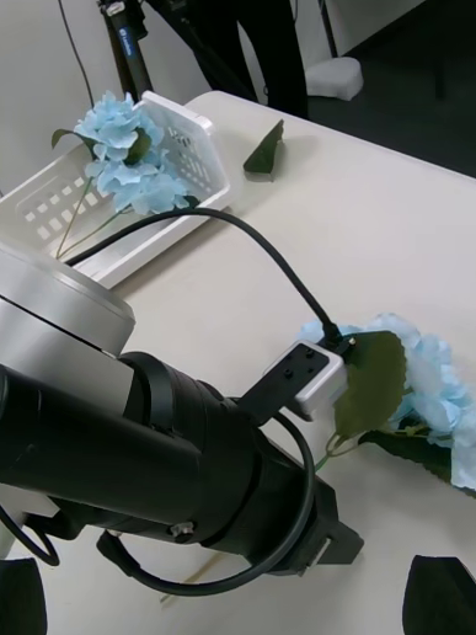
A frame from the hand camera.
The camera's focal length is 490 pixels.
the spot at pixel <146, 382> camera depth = 22.5 cm.
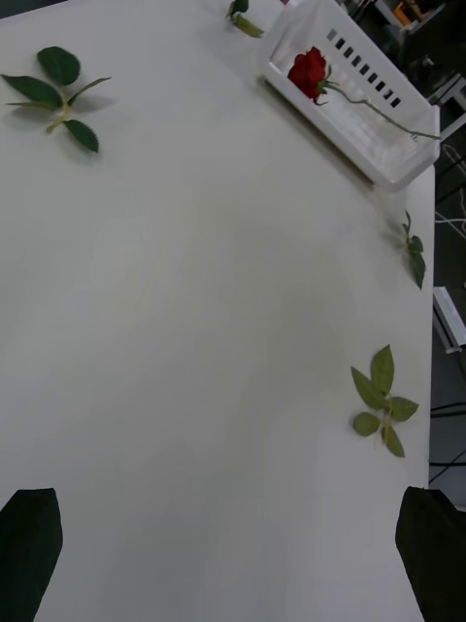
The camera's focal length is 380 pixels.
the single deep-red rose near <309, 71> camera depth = 64.8 cm.
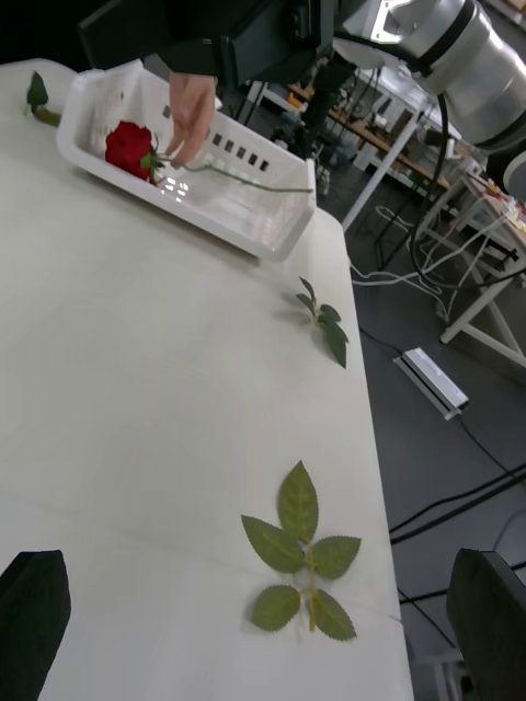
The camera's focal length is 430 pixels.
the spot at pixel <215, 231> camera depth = 64.8 cm.
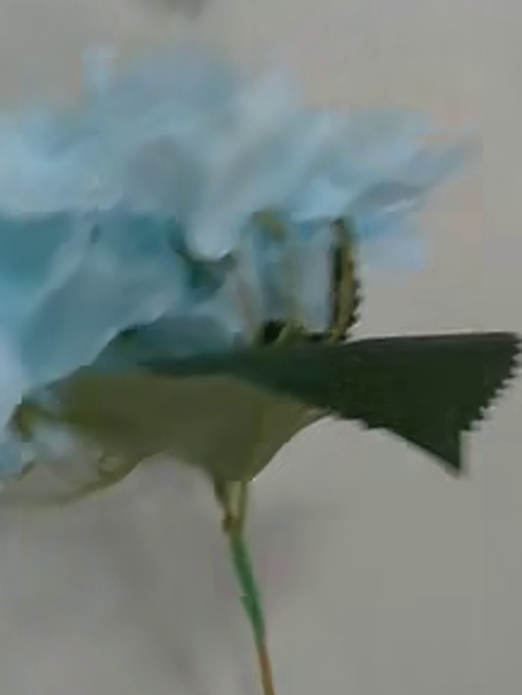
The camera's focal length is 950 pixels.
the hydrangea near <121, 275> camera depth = 17.9 cm.
